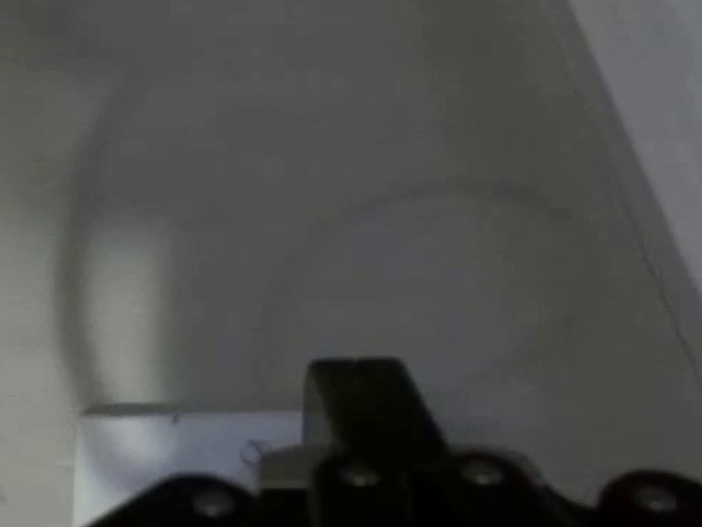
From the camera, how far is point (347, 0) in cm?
35.8 centimeters
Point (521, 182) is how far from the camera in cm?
30.6 centimeters
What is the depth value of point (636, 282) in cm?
28.4 centimeters
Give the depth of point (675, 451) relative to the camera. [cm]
24.8 centimeters
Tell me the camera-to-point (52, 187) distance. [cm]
28.1 centimeters
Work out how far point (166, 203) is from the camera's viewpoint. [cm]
28.3 centimeters
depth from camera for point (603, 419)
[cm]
25.2 centimeters
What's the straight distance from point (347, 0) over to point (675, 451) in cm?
18.4 centimeters
